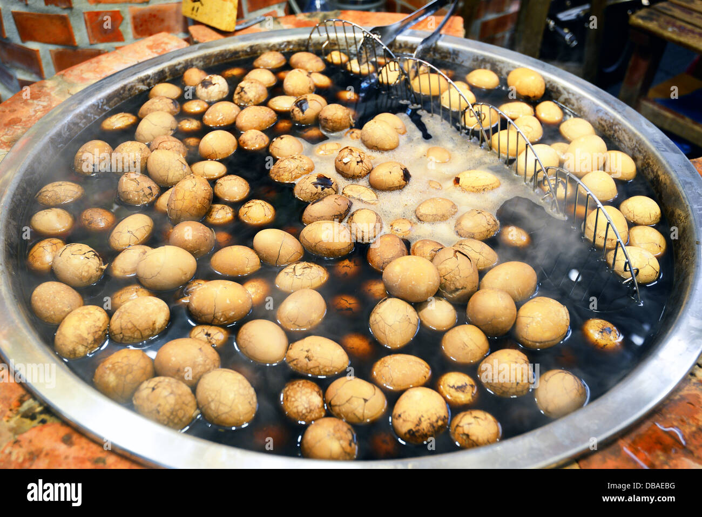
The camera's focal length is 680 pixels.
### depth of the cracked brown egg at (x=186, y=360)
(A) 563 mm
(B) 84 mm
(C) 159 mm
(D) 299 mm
(A) 563 mm

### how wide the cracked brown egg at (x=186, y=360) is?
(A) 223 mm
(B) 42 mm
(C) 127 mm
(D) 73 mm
(B) 42 mm

